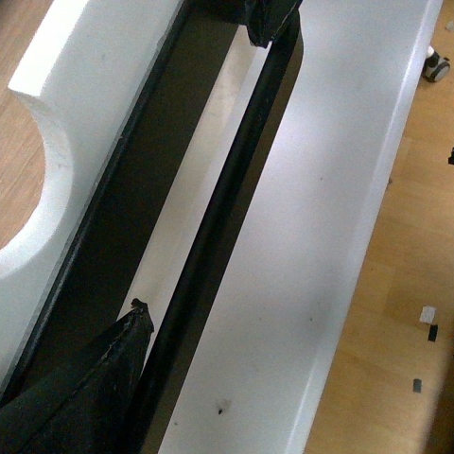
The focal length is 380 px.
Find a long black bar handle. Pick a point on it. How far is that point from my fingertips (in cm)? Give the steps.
Where the fingertips would meet: pixel (296, 312), depth ≈ 10.2 cm
Long black bar handle: pixel (226, 207), depth ≈ 10.0 cm
Ahead = object depth − fingertip depth = 10.0 − 10.2 = -0.2 cm
Right of the fingertips ≈ -1.9 cm
Down from the fingertips ≈ -2.8 cm
Straight-line distance = √(ahead² + right² + down²) = √((-0.2)² + (-1.9)² + (-2.8)²) = 3.4 cm
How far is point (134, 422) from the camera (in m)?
0.087
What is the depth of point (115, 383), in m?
0.082
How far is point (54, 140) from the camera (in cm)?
8.1
